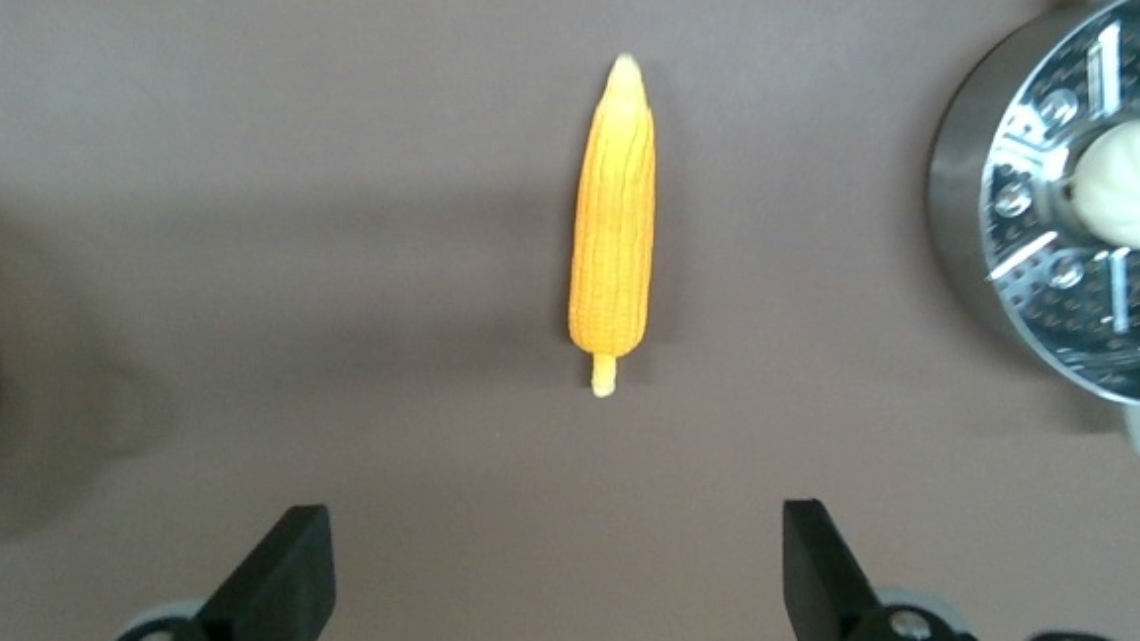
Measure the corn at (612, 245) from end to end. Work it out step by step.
True size: about 20.9 cm
Endpoints: (602, 396), (626, 55)
Apparent size = sqrt((626 - 602)^2 + (396 - 55)^2) = 342 px
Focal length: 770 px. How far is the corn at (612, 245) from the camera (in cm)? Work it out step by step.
Depth = focal length * true size / apparent size = 770 * 20.9 / 342 = 47.1 cm
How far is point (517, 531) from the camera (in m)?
0.524
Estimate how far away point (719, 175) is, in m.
0.485
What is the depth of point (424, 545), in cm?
52.7
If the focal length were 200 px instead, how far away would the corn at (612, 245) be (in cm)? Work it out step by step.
Depth = focal length * true size / apparent size = 200 * 20.9 / 342 = 12.2 cm
